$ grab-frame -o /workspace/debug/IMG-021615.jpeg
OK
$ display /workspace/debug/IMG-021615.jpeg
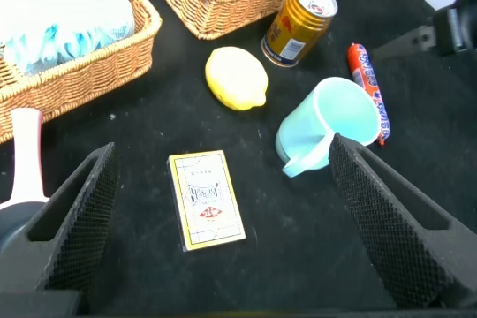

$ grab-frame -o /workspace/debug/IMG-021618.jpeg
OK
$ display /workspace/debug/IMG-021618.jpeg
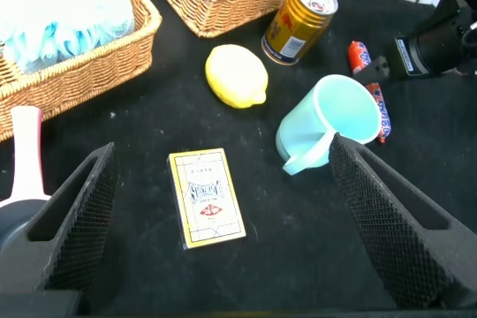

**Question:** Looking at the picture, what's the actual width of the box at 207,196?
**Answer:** About 2.5 inches

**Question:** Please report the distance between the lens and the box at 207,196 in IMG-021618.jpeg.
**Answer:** About 11.4 inches

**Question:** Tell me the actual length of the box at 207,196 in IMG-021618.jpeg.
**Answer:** About 3.8 inches

